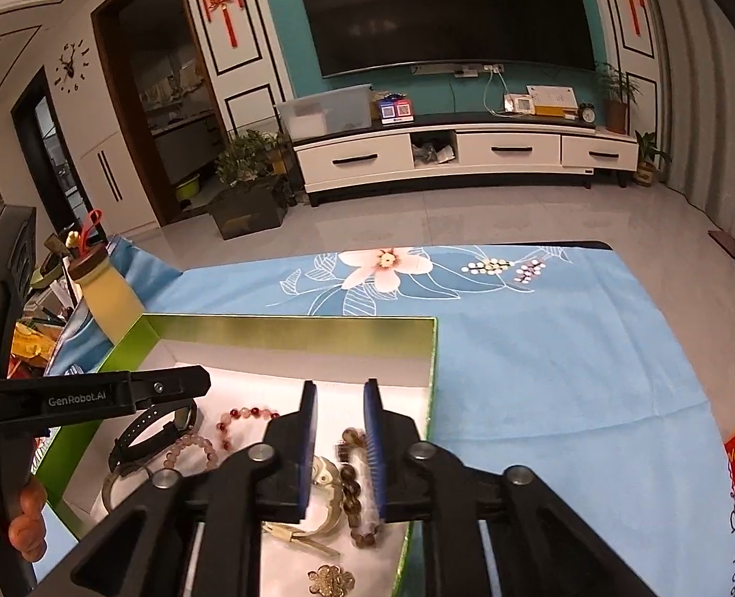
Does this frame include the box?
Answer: Yes
